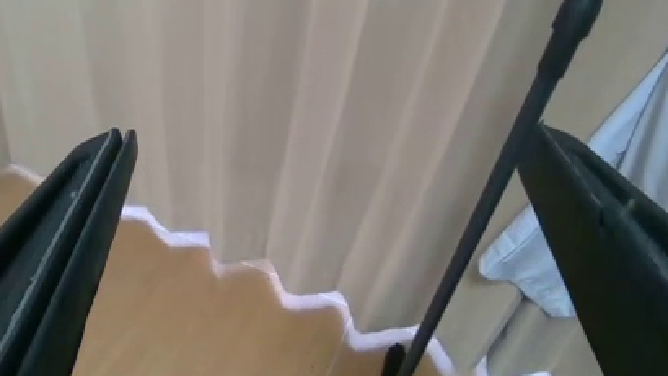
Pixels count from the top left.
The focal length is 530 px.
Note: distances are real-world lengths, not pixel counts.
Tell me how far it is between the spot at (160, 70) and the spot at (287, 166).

That's roughly 333mm.

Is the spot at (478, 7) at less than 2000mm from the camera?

Yes.

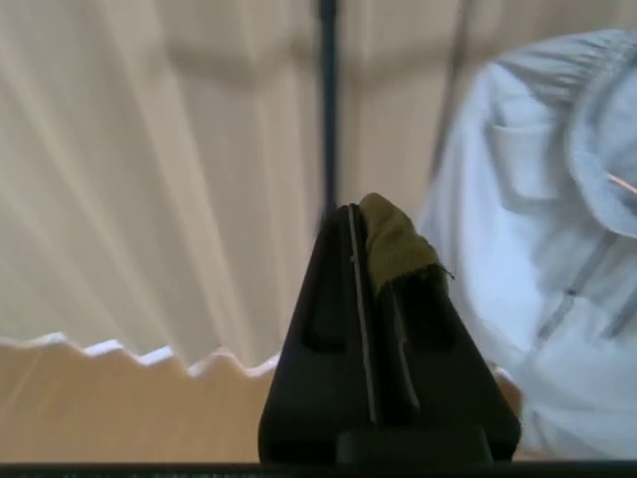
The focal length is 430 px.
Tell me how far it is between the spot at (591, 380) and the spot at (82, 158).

That's roughly 919mm.

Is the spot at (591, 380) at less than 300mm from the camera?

No.

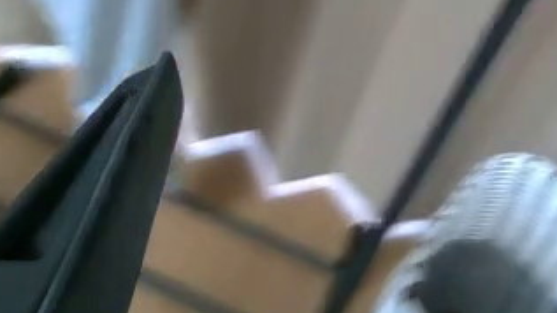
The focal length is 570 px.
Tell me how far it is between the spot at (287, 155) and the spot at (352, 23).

That's roughly 378mm.

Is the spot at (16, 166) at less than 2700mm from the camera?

Yes.

